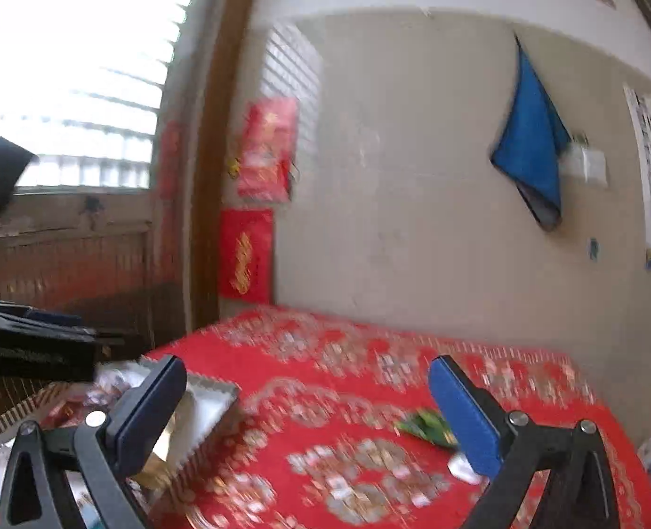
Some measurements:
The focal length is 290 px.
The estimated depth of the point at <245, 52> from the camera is 72.9 centimeters.
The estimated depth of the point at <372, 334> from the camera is 62.2 centimeters.
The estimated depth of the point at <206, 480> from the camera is 20.1 centimeters.
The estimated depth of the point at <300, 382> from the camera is 40.9 centimeters.
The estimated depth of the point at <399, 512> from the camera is 18.5 centimeters.
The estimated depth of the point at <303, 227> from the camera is 72.5 centimeters.
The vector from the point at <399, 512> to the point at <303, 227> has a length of 63.8 centimeters.
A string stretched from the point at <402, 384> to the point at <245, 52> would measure 100.0 centimeters.
